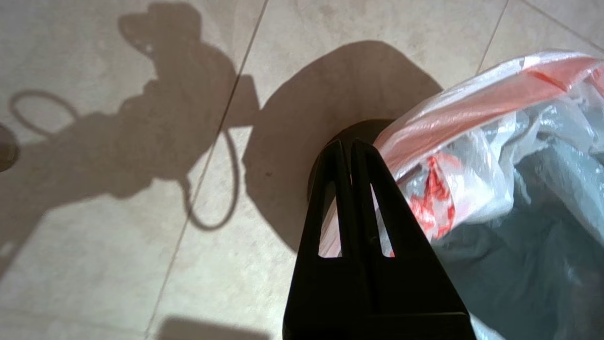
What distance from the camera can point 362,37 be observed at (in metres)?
0.436

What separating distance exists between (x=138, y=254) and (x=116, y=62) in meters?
0.230

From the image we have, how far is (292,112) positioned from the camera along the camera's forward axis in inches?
17.29

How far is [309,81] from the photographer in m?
0.436

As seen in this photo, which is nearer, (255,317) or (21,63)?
(21,63)

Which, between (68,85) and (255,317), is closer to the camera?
(68,85)

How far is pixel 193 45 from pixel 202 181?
0.525 ft

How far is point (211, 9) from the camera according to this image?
1.327 feet

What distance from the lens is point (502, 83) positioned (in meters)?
0.169

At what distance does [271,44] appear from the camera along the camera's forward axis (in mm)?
421

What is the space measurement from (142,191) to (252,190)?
13.1cm

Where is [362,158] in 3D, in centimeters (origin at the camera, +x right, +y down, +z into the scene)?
(2.0, -0.4, 11.3)

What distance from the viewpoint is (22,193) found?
1.347 ft

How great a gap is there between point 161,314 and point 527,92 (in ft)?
1.544

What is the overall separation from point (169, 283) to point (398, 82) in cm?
39.5

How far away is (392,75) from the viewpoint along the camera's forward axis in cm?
45.1

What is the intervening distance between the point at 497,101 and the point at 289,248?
1.162 feet

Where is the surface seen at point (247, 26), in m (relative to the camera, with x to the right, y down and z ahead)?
(-0.064, -0.169, 0.413)

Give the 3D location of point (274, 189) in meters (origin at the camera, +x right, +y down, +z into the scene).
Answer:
(-0.036, 0.026, 0.453)

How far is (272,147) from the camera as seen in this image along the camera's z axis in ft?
1.453
